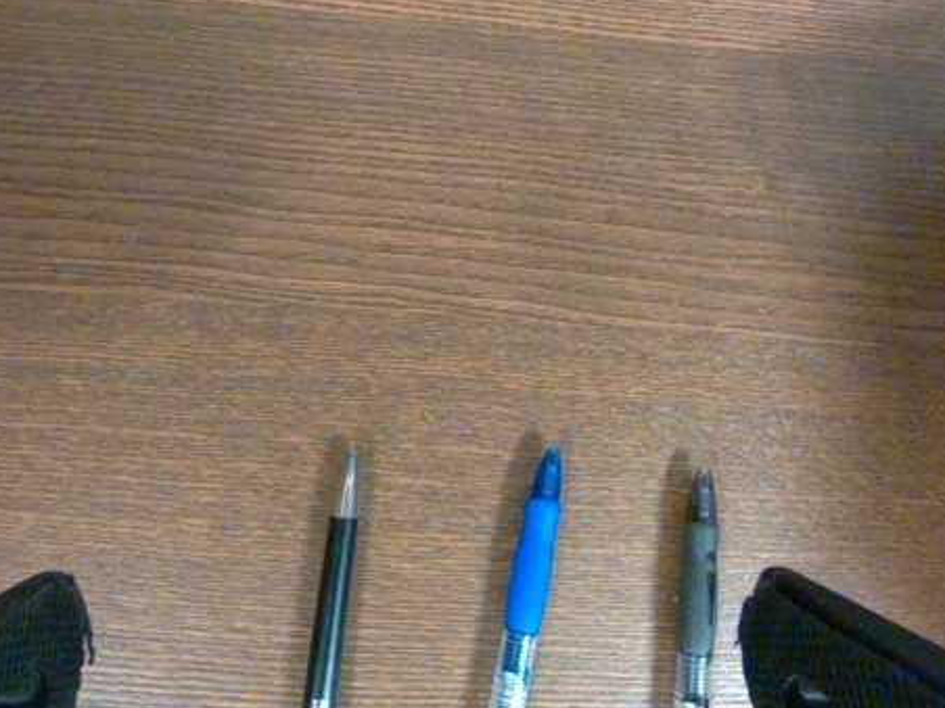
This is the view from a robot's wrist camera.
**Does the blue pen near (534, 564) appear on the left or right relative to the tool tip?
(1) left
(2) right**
2

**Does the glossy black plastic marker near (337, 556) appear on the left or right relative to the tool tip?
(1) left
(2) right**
1

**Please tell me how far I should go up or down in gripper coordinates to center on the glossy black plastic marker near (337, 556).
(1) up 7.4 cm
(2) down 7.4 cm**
2

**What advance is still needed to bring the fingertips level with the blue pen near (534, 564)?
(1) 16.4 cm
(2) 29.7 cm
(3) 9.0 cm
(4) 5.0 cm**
3

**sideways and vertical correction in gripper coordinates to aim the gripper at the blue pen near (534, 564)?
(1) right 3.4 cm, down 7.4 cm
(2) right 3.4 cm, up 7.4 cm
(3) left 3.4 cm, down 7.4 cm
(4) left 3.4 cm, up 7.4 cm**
1

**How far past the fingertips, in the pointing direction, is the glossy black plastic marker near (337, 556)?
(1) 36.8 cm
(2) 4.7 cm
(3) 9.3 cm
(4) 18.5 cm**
3

